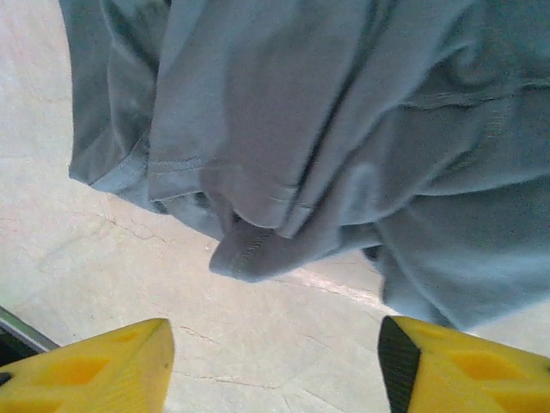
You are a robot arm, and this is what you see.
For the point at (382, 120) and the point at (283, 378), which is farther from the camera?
point at (283, 378)
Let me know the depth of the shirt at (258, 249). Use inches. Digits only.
6.4
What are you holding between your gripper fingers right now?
Nothing.
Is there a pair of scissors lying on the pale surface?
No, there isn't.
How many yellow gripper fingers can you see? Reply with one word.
Two
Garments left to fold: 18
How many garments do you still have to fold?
I have 18 garments left to fold.
